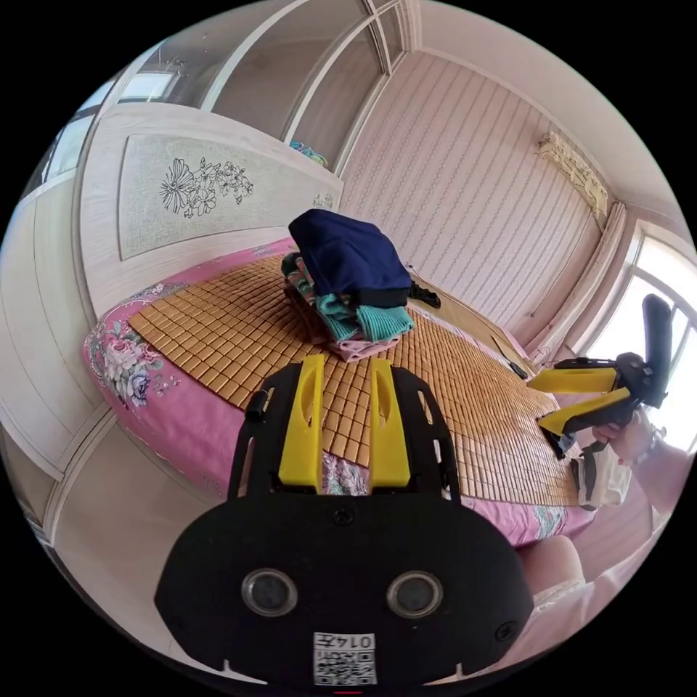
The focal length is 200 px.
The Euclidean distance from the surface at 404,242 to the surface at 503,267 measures 47.8 inches.
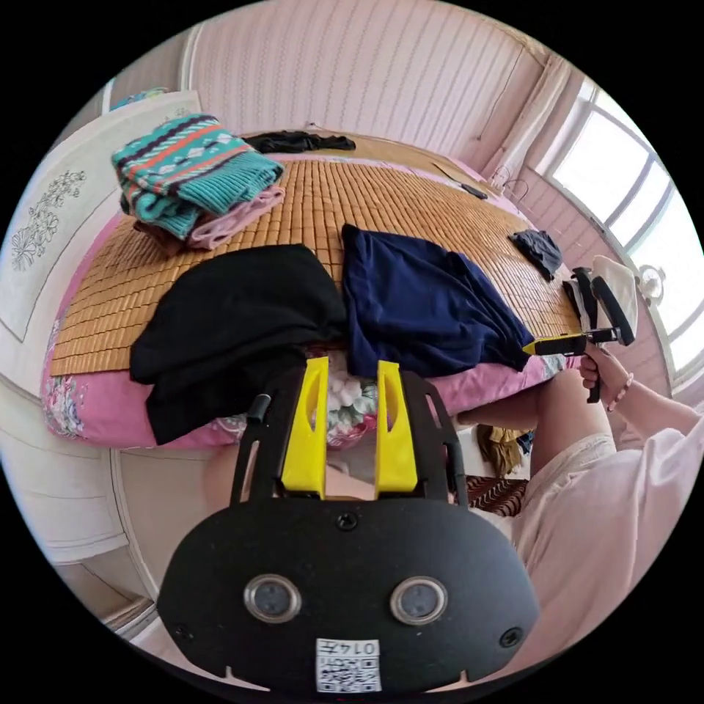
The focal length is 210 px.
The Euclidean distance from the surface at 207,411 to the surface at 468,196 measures 57.1 inches.
